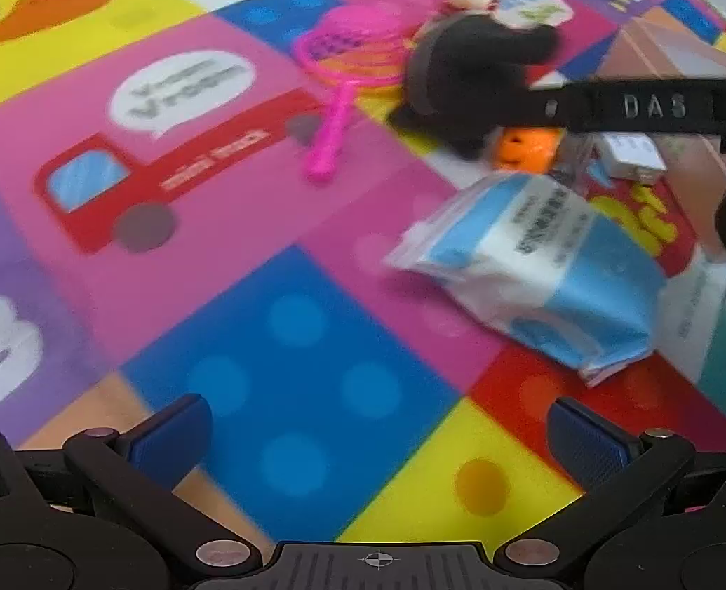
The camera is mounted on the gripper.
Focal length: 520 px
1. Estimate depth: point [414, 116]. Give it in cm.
28.7
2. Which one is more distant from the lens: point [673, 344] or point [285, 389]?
point [673, 344]
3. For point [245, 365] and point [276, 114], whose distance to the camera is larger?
point [276, 114]
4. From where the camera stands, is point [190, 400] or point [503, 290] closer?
point [190, 400]
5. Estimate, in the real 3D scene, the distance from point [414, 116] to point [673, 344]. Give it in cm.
19.7
